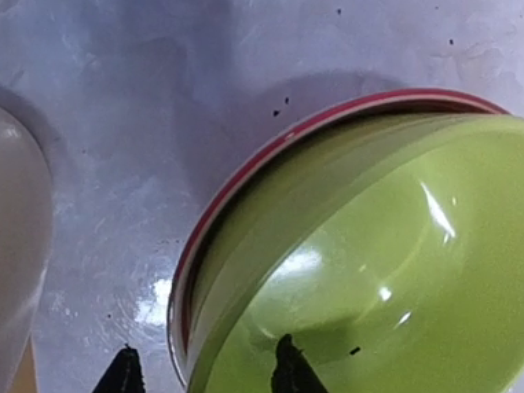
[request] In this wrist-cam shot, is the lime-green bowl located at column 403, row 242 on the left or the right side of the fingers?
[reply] Right.
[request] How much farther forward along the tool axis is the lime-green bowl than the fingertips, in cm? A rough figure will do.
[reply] 5 centimeters.
